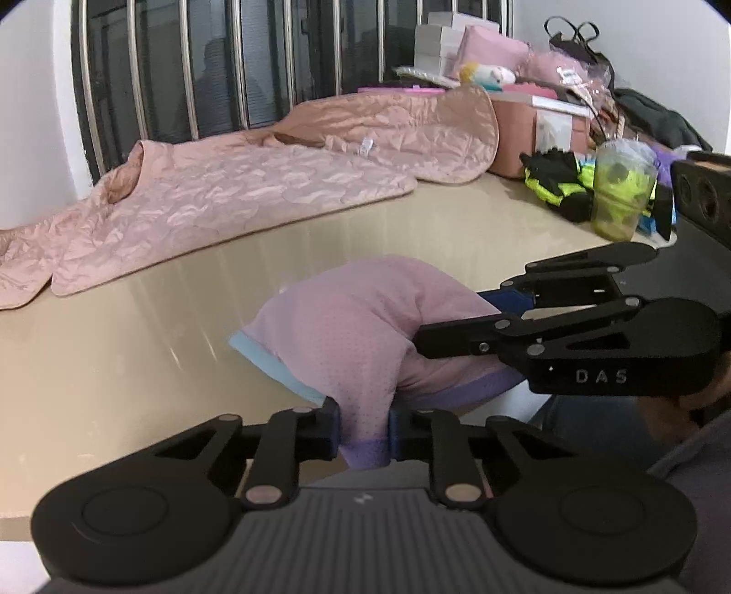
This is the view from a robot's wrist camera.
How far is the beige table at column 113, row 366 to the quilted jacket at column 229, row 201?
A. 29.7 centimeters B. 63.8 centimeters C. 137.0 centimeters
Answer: A
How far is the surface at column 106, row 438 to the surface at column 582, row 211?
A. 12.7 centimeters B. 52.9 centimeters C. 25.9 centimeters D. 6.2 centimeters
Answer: B
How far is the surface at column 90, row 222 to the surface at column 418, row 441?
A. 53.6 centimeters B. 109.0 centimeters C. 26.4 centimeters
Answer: A
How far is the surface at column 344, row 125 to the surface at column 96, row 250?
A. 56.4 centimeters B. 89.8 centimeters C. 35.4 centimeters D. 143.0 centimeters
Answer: A
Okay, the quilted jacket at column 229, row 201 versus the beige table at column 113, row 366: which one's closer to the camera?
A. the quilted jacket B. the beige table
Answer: B
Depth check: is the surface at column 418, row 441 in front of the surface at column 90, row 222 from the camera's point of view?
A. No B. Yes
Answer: B
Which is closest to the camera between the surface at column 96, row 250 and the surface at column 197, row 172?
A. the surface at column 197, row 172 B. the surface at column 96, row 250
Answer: B
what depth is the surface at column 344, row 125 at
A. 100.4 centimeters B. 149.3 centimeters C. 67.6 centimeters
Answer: C
